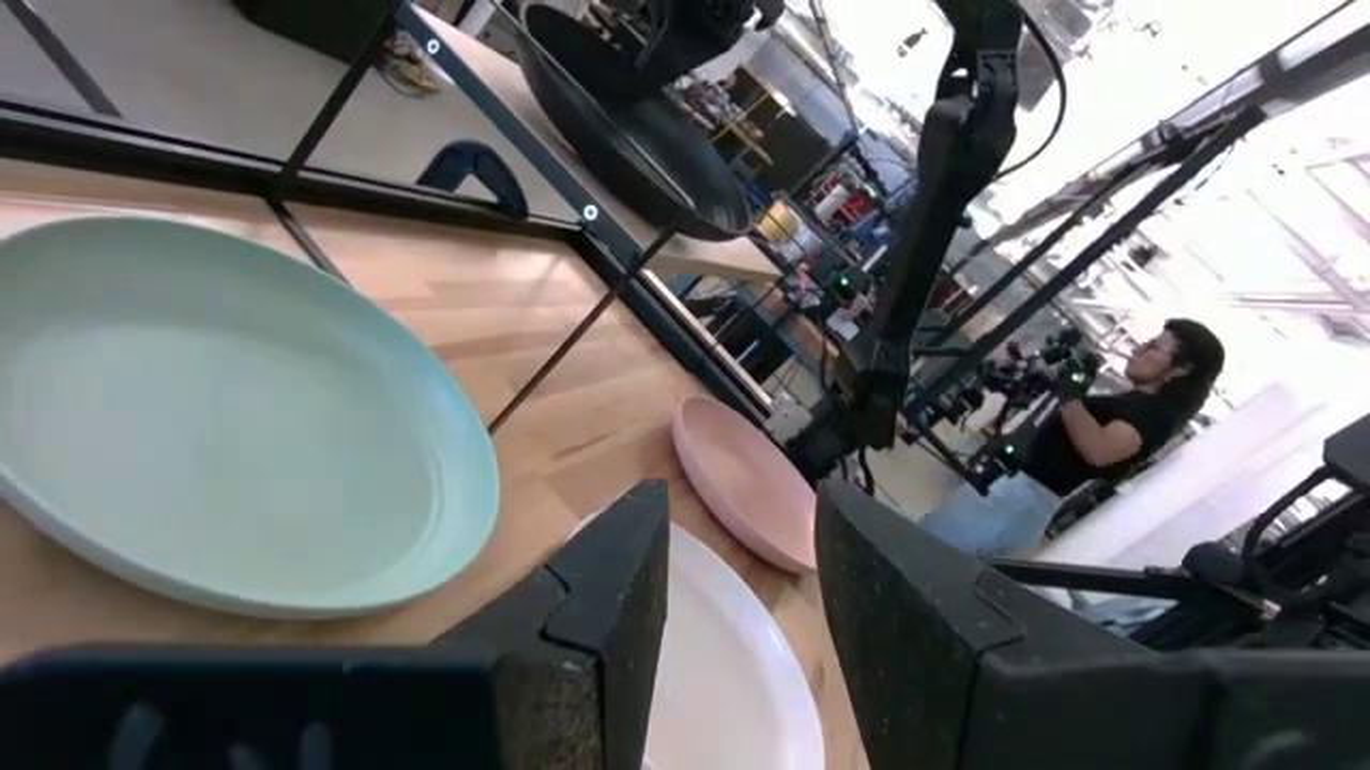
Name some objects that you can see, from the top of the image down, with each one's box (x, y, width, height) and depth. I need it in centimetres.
1. white plate: [0, 218, 499, 400], 27.7 cm
2. pink plate: [672, 398, 144, 175], 65.5 cm
3. white plate: [646, 526, 178, 244], 39.7 cm

